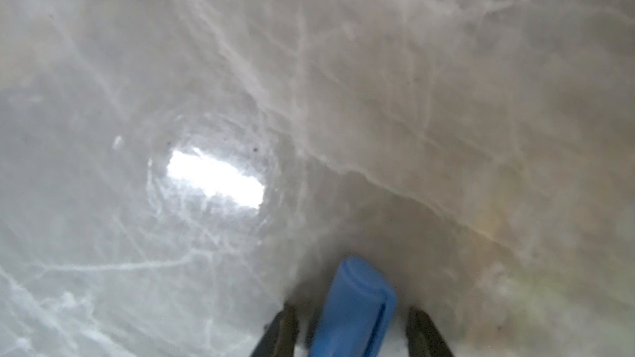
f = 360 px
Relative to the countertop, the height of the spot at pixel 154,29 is 0.0 cm.
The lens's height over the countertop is 7.6 cm.
